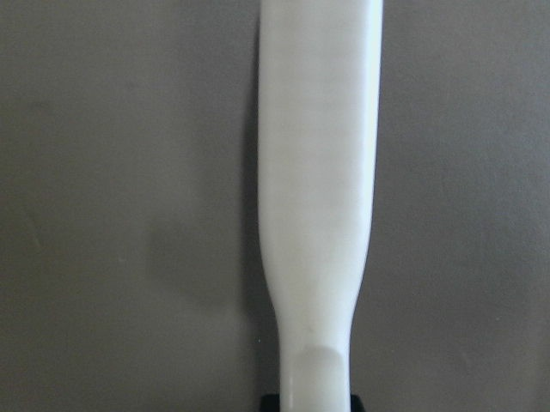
How far into the scene is pixel [444, 154], counting from the camera in meters? Roughly is fine. -> Approximately 0.21 meters.
Is pixel [27, 233] at less than 0.46 meters from the camera? True or false? -> True.
I need to know if pixel [437, 324] is closer than 0.5 meters to the camera. True or false? -> True.
